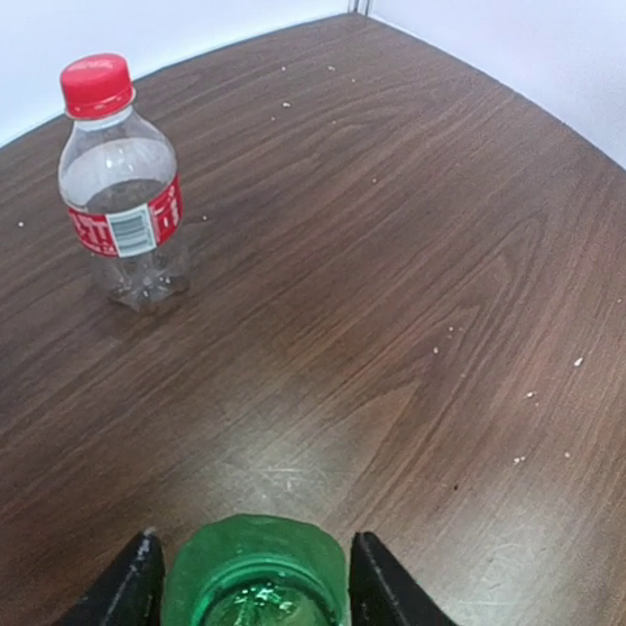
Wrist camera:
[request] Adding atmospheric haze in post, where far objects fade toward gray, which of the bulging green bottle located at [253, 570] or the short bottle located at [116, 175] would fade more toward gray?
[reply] the short bottle
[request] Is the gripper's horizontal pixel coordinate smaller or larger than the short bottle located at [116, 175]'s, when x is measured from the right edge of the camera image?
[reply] smaller
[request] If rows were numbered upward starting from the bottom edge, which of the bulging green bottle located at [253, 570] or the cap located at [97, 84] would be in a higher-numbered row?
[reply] the cap
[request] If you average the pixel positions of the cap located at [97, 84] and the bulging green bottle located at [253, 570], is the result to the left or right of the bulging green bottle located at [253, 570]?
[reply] left
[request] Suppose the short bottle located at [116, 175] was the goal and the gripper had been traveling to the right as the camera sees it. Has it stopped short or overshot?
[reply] overshot
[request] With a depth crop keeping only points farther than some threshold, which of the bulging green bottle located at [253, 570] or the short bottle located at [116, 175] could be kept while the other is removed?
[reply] the short bottle
